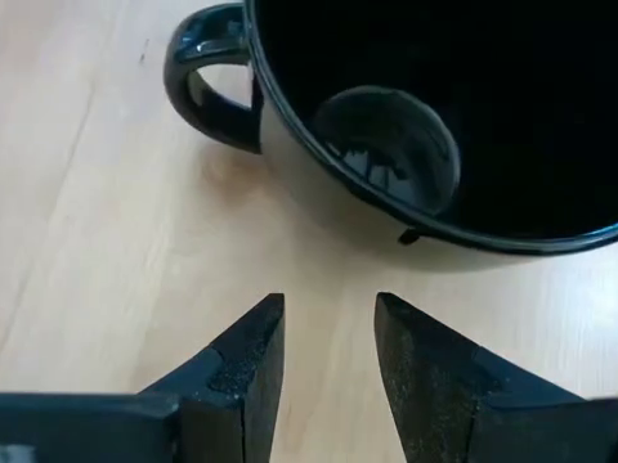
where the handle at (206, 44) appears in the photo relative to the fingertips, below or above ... above
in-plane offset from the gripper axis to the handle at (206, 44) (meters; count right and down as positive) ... -0.033, -0.066
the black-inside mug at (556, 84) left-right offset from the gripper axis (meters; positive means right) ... 0.077
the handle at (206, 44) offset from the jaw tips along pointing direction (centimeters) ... 2.6
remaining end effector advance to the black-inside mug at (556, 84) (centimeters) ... 4.7
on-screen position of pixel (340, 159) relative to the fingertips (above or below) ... above
